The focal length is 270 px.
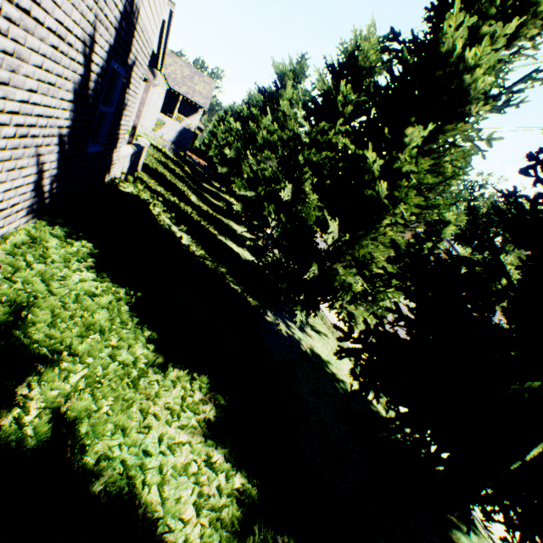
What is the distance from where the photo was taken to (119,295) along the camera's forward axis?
3486 mm

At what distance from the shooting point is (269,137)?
16172 millimetres

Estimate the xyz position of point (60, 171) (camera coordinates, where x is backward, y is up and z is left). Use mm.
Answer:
(-4090, 1502, 3176)

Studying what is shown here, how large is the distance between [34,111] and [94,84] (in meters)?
1.71

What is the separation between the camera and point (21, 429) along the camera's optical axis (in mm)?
1713

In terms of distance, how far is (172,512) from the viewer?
2.00 metres

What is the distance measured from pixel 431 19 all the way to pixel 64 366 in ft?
32.8

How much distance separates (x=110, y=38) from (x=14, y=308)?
427cm

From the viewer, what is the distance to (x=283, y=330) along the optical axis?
6.99 m

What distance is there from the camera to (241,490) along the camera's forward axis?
8.00 feet

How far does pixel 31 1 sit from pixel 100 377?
127 inches

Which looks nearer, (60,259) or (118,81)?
(60,259)

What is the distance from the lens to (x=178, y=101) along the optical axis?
38719 mm

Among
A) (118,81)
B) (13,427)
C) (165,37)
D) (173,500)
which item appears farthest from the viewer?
(165,37)

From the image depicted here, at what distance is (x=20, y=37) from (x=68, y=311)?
2407 millimetres

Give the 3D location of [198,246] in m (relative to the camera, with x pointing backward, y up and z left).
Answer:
(-7.82, 0.72, 2.09)

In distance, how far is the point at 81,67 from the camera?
352 centimetres

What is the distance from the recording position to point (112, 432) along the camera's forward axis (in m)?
2.22

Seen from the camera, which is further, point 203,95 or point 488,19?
point 203,95

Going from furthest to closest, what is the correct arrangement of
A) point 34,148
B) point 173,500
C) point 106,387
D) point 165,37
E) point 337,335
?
point 337,335 → point 165,37 → point 34,148 → point 106,387 → point 173,500

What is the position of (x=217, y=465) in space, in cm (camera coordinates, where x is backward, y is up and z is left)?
(-256, -183, 51)

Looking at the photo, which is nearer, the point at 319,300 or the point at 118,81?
the point at 118,81

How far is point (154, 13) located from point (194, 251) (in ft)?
17.1
